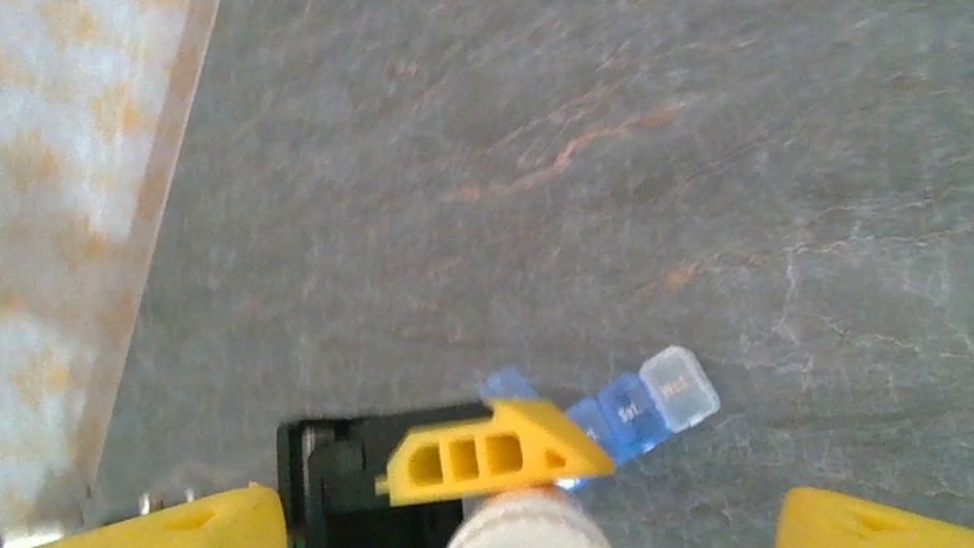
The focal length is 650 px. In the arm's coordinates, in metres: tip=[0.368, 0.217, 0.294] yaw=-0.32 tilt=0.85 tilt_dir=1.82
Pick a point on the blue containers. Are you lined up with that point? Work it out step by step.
Blue containers: pixel (647, 402)
Going straight down, the gripper lands at: (817, 452)
Offset right in the picture ≈ -0.079 m
Offset up in the picture ≈ 0.025 m
Picture right, in the arm's axes = (cos(yaw), sin(yaw)) = (cos(-0.32), sin(-0.32)) = (0.949, -0.315)
Picture up, in the arm's axes = (-sin(yaw), cos(yaw)) = (0.315, 0.949)
Move = offset right × picture right + offset up × picture up = -0.079 × (0.949, -0.315) + 0.025 × (0.315, 0.949) = (-0.067, 0.049) m
Target = tip + move = (0.368, 0.217) + (-0.067, 0.049) = (0.301, 0.266) m
Distance to move = √((-0.067)² + 0.049²) = 0.083 m
Lined up (within 0.02 m)? 0.083 ≥ 0.02, so no
